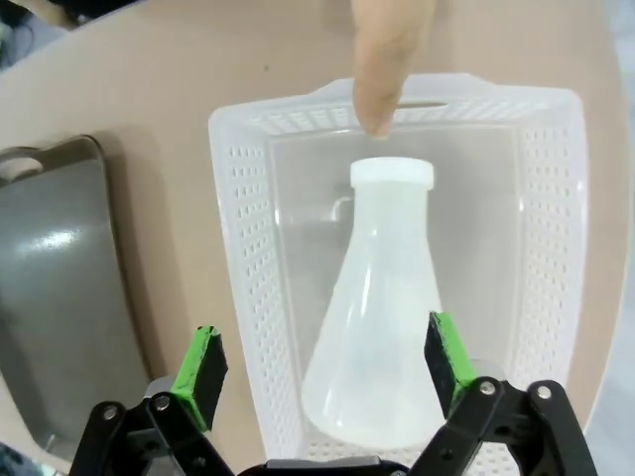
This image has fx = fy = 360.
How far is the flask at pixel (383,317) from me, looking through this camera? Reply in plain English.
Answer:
The depth of the flask at pixel (383,317) is 20.0 cm.
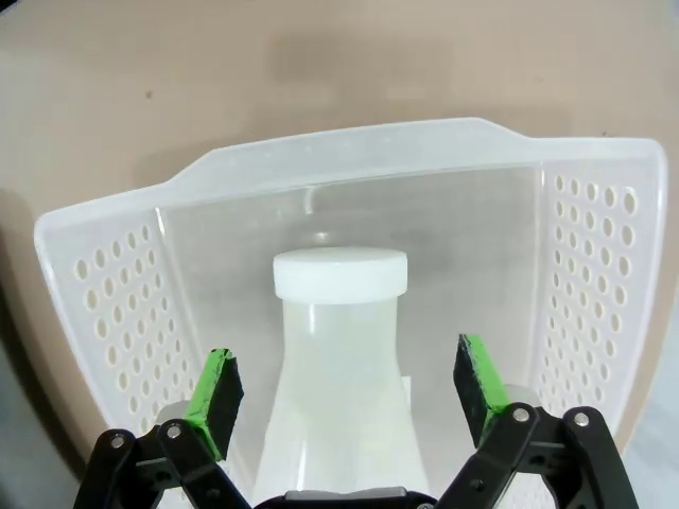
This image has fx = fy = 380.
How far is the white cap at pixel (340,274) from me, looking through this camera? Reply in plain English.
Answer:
The depth of the white cap at pixel (340,274) is 12.7 cm.
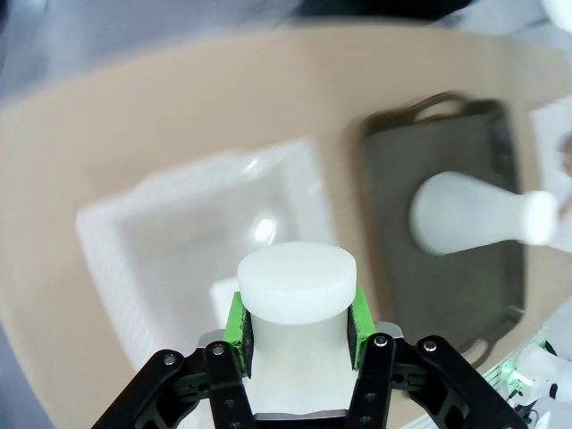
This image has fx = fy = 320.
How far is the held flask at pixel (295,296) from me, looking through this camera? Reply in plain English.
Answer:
The depth of the held flask at pixel (295,296) is 11.8 cm.
